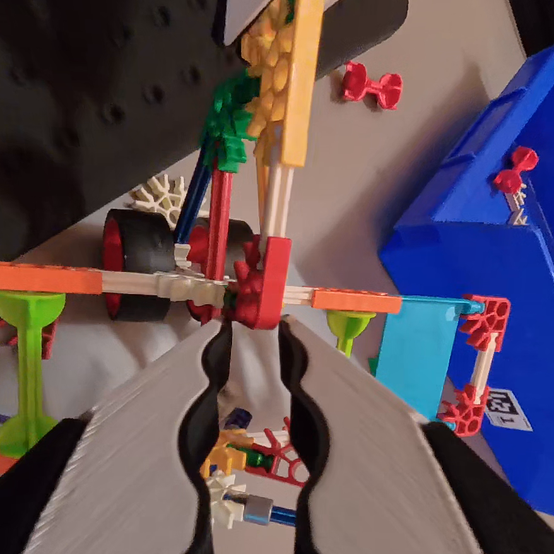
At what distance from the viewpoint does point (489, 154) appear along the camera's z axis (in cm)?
31.8

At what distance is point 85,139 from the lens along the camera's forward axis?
0.20 m

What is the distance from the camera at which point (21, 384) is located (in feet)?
0.42

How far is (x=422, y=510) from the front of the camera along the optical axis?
0.07 metres

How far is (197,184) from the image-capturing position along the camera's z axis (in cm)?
17.2

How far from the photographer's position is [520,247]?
0.810ft

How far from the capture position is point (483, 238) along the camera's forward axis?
0.26 metres
